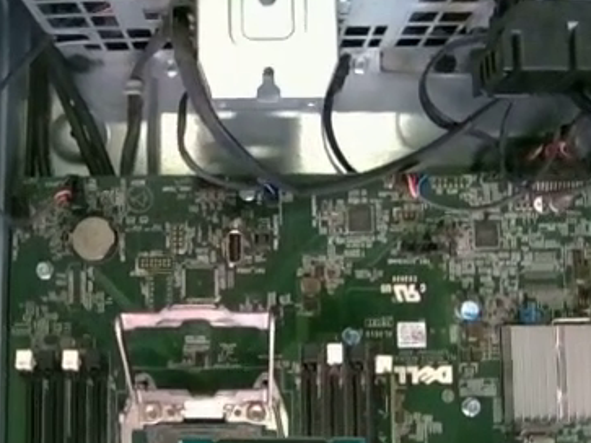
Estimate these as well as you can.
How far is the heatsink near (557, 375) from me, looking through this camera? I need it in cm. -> Depth: 29.1 centimetres.
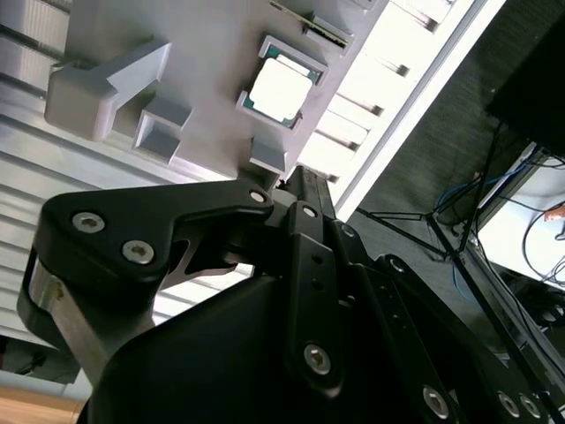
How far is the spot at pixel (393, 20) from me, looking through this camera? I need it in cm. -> Depth: 28.2 centimetres.
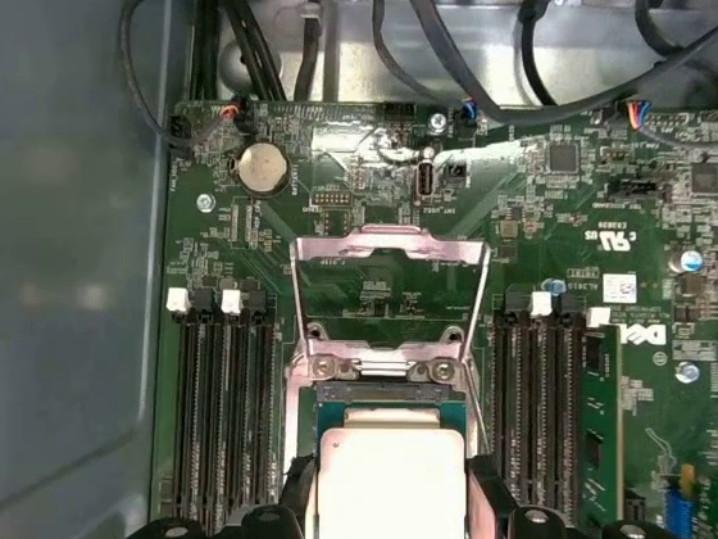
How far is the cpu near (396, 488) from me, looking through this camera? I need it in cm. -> Depth: 14.8 centimetres.
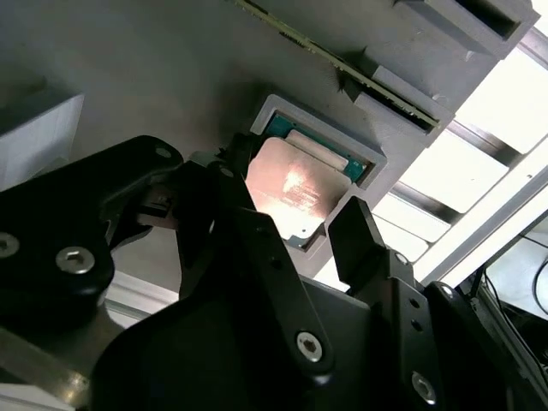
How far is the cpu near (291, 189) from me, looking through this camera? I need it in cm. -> Depth: 14.7 centimetres.
